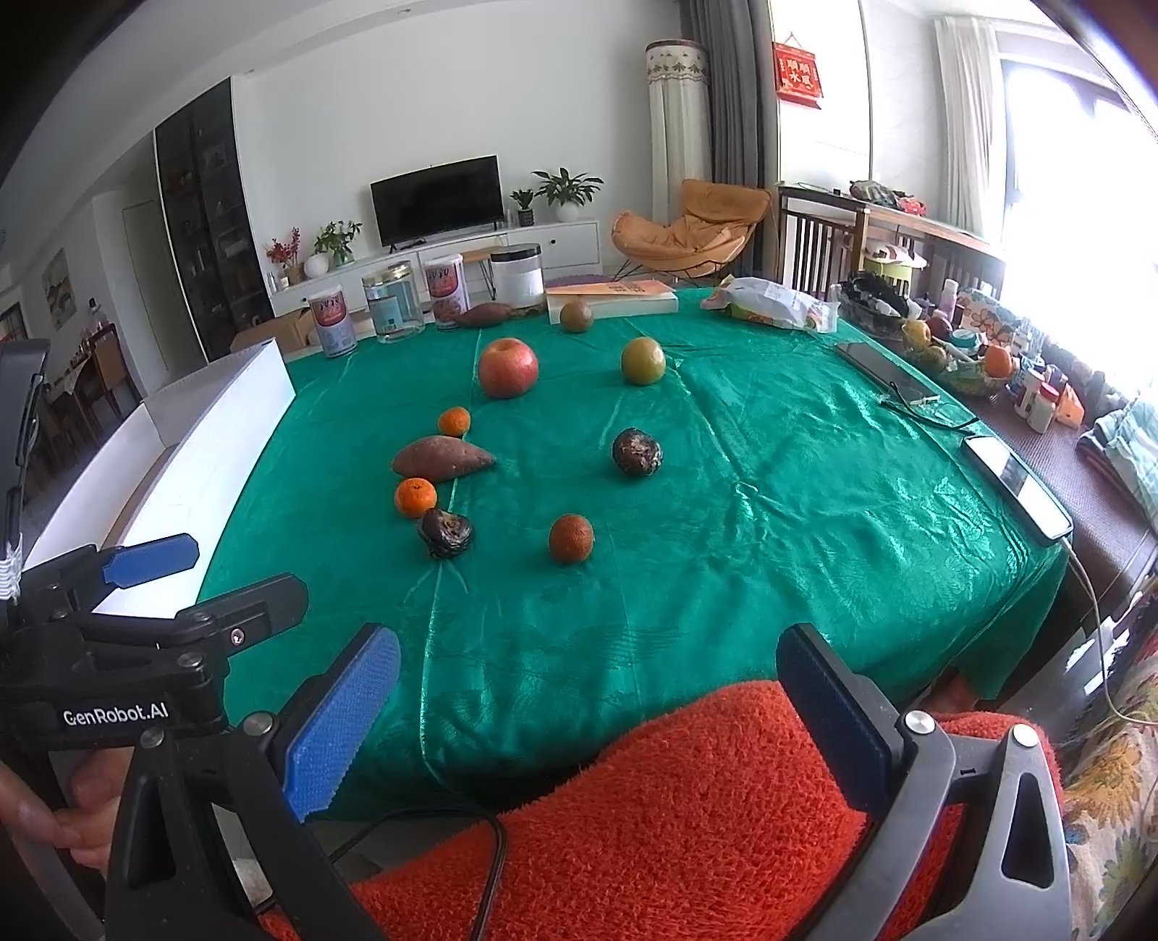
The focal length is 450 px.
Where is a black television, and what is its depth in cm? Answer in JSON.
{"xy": [448, 197], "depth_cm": 234.9}
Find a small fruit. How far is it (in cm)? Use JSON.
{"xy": [572, 537], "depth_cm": 29.0}
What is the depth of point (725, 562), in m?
0.29
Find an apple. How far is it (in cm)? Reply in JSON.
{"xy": [508, 367], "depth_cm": 45.1}
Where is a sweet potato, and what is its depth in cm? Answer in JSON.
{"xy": [440, 459], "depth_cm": 35.8}
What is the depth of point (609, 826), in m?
0.14
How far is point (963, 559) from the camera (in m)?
0.27
